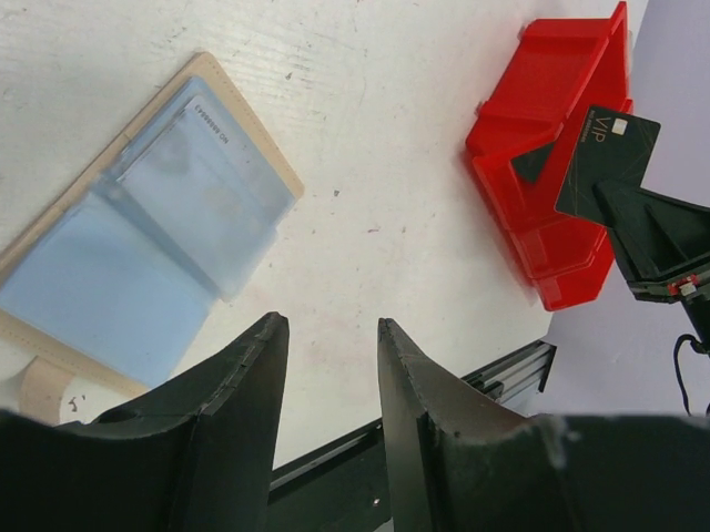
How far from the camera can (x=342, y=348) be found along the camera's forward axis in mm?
396

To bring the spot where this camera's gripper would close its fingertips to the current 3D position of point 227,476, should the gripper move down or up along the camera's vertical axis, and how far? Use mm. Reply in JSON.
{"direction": "down", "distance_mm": 17}

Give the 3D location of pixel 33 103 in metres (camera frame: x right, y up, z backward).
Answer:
(-0.129, 0.065, -0.189)

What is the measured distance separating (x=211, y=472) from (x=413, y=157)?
345 millimetres

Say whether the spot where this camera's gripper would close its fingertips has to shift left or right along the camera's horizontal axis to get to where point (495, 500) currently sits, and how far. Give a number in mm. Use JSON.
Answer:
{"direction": "right", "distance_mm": 20}

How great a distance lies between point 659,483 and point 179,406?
0.069 metres

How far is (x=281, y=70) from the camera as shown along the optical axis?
0.271 meters

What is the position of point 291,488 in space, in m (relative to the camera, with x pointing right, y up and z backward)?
(-0.054, -0.187, -0.400)

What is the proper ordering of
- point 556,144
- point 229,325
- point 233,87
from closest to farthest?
point 233,87
point 229,325
point 556,144

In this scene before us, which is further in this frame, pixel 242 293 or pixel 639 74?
pixel 639 74

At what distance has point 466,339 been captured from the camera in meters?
0.577

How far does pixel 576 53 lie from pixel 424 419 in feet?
1.440

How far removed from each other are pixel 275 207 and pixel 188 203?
59 mm

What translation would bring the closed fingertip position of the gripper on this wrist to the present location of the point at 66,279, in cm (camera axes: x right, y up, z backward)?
(-12.4, 1.2, -6.5)

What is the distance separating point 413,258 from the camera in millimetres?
433

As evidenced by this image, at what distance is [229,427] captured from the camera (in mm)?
80

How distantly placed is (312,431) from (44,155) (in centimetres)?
28.9

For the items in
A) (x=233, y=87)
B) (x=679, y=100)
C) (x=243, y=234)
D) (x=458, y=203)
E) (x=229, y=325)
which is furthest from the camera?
(x=679, y=100)

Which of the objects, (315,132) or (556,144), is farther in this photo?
(556,144)

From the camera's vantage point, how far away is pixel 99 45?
0.658ft

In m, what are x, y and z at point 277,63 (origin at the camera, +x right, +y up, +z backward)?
(-0.043, 0.113, -0.268)

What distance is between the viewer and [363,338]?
0.413 metres

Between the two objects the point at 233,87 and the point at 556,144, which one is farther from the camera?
the point at 556,144

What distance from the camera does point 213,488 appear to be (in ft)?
0.235

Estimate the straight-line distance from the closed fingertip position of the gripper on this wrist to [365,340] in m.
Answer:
0.272

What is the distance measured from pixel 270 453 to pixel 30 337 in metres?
0.158

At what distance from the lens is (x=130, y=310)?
0.239 metres
